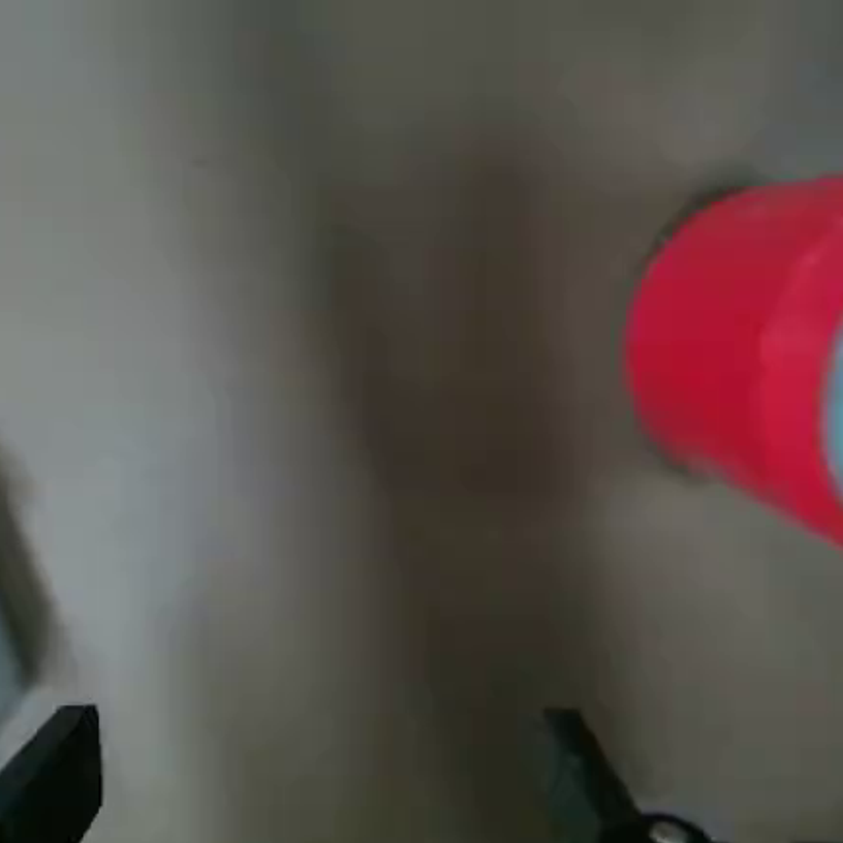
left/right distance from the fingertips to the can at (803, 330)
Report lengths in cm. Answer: 18.0 centimeters to the right
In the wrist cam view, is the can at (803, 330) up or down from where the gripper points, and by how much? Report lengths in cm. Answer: 9.0 centimeters up
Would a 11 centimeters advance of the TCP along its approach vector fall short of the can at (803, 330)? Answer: Yes
